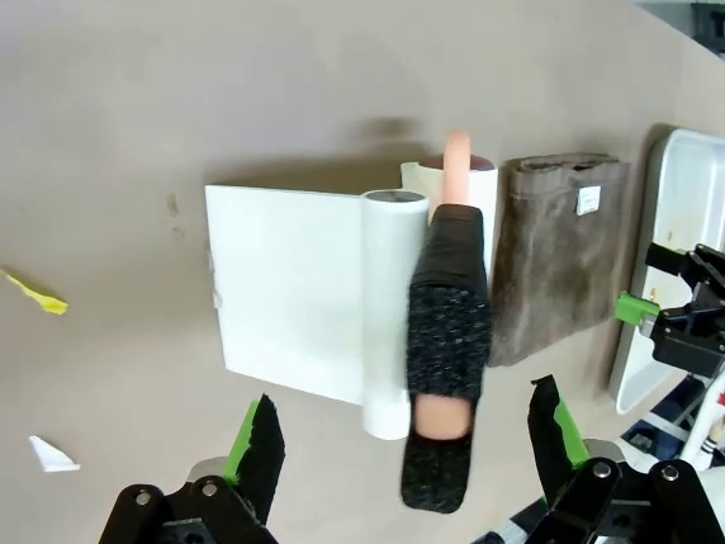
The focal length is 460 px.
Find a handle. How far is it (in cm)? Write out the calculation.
Location: (448, 325)
Opposite edges: (407, 320), (489, 324)
Size in pixels = sqrt((489 - 407)^2 + (324 - 320)^2) = 82 px
Real size: about 2.0 cm
Distance from the camera = focal length * real size / size in pixels = 460 * 2.0 / 82 = 11.2 cm
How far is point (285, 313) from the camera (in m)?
0.21
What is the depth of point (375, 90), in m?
0.24
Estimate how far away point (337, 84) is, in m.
0.23
